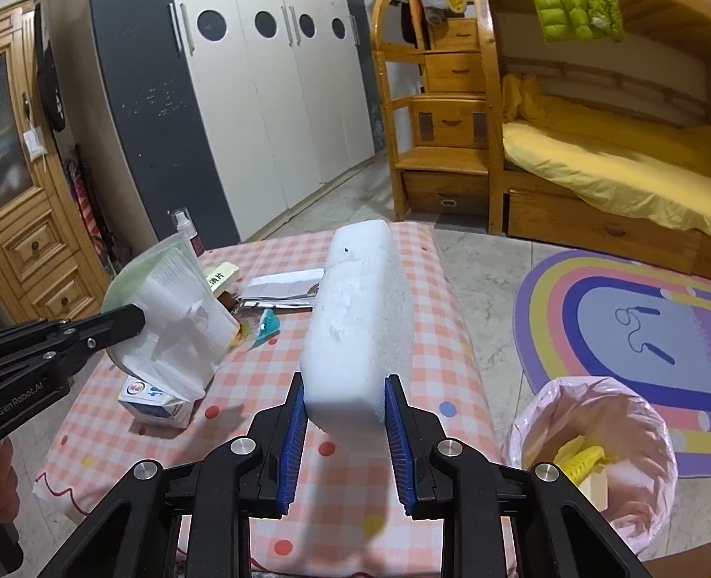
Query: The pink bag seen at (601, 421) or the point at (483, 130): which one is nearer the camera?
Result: The pink bag seen at (601, 421).
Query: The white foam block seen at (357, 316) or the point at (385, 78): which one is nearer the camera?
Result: The white foam block seen at (357, 316).
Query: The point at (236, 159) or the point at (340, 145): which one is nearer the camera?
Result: The point at (236, 159).
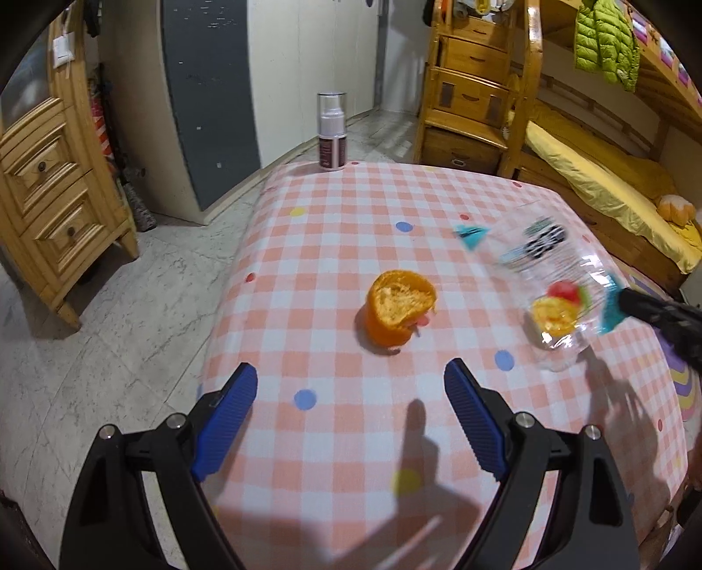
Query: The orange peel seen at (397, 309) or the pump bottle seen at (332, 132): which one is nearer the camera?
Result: The orange peel.
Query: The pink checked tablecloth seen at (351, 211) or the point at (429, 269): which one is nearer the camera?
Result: The point at (429, 269).
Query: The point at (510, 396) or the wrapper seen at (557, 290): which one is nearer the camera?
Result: The point at (510, 396).
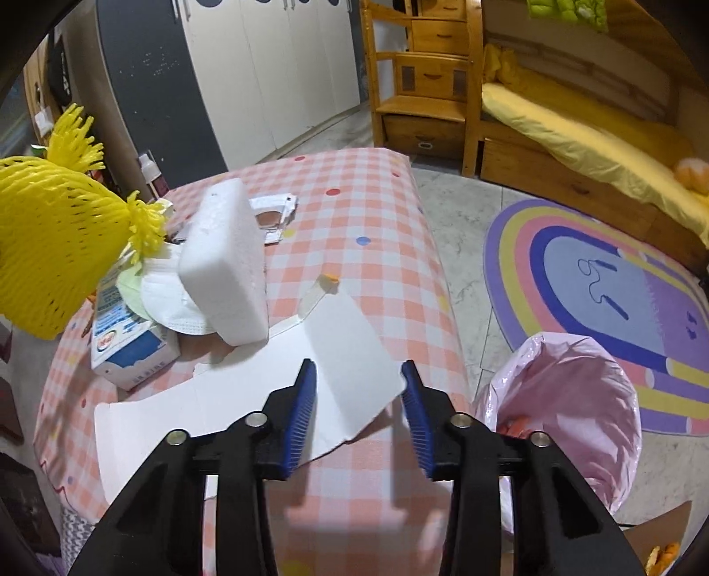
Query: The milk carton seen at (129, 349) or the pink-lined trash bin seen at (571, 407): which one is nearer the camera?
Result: The milk carton.
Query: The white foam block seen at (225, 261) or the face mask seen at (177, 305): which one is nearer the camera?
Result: The white foam block.
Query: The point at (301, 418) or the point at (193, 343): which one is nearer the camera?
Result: The point at (301, 418).
